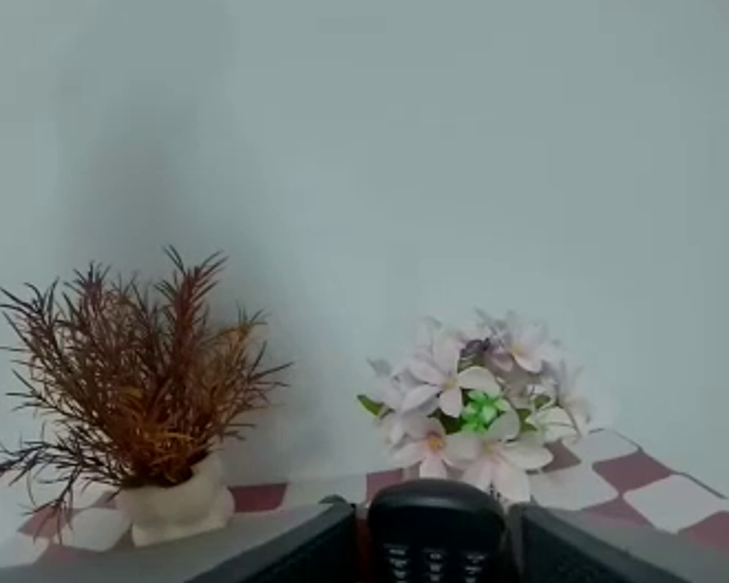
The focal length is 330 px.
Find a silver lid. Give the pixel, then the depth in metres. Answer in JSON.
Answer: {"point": null, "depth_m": null}
What is the depth value of the spot at pixel column 431, row 250 (metres)? No need to be exact. Answer in JSON.
Answer: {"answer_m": 0.36}
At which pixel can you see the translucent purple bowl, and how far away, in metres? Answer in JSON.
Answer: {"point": null, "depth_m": null}
